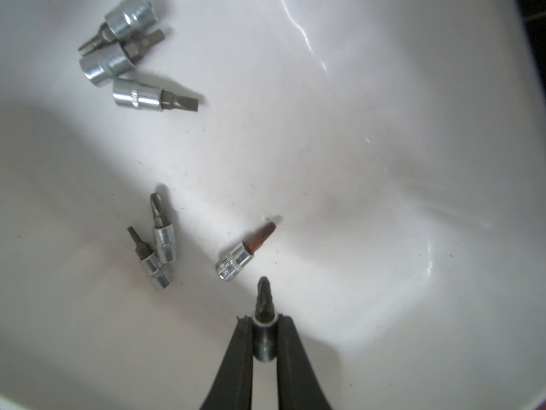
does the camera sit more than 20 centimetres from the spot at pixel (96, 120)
no
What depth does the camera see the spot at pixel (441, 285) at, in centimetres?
14.2 centimetres
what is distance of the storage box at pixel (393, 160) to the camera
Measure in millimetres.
113 millimetres
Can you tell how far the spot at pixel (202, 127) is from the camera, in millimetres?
107 millimetres
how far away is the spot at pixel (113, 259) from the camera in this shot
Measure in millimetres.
116 millimetres
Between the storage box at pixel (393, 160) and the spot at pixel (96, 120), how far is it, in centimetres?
13.8 centimetres
